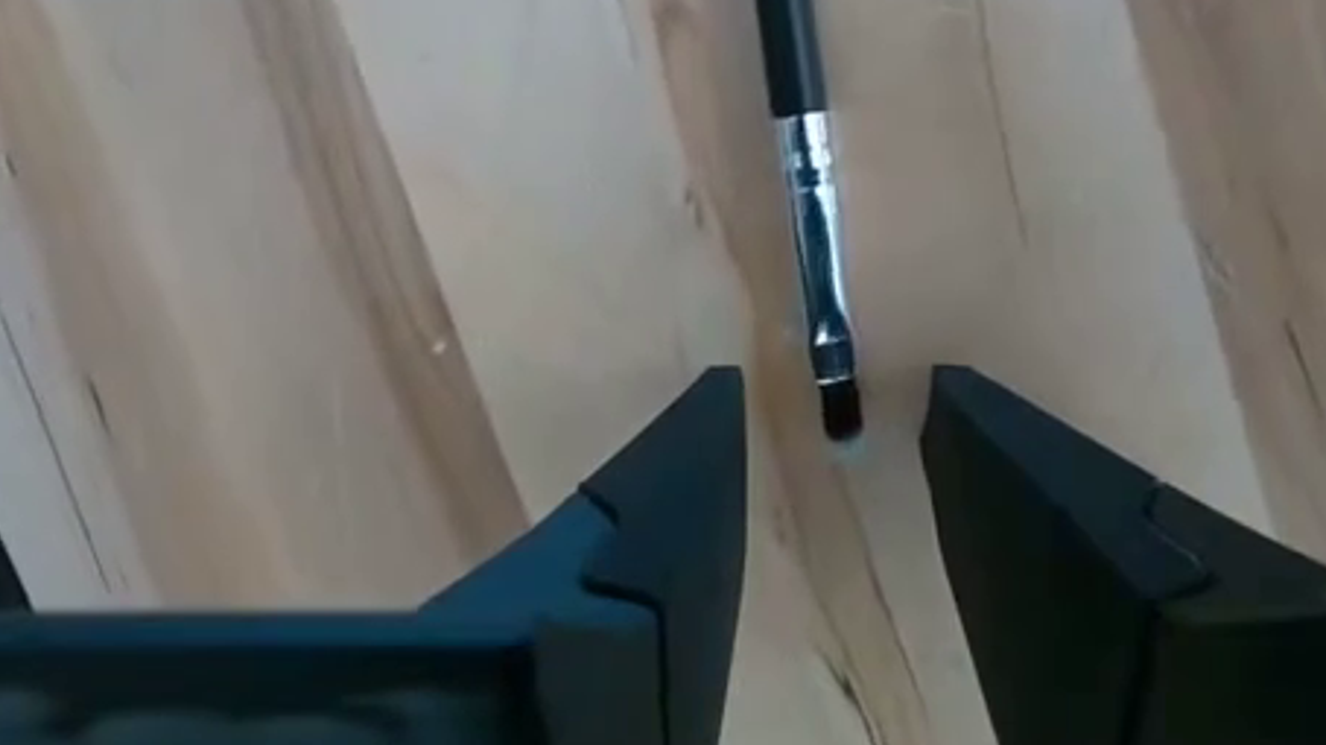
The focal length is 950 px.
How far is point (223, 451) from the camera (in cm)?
10.4
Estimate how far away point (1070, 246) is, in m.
0.085
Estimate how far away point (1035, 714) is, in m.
0.076
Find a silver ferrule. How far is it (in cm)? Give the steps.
Pixel: (807, 153)
Edge pixels: (801, 114), (836, 380)
Apparent span = √((836 − 801)² + (380 − 114)²) = 268 px
True span ≈ 2.6 cm
Depth = focal length × true span / apparent span = 950 × 2.6 / 268 = 9.2 cm
